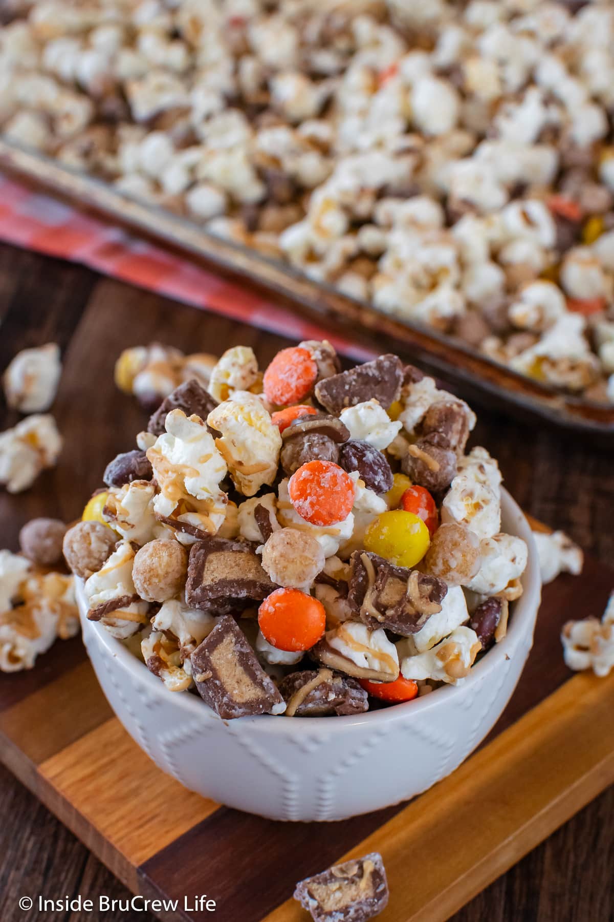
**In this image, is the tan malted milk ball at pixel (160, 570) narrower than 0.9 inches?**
yes

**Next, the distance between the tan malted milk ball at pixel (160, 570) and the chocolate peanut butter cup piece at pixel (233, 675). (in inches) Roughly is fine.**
1

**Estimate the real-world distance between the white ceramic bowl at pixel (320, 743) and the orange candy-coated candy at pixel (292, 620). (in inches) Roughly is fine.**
1

